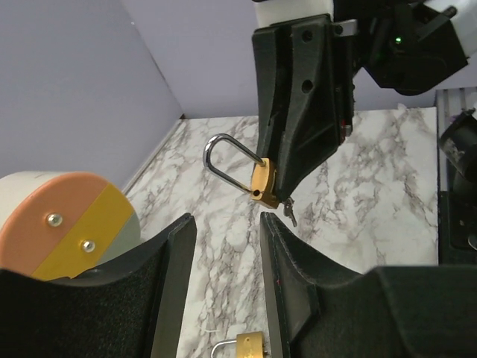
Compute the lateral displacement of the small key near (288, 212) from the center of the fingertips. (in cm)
Right 4.8 centimetres
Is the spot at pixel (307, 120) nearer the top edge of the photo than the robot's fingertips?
Yes
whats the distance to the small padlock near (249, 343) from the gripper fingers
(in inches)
Roughly 13.3 inches
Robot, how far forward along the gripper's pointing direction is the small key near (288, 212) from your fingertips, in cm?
Roughly 5.8 centimetres
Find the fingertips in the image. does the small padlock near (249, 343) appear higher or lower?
Lower
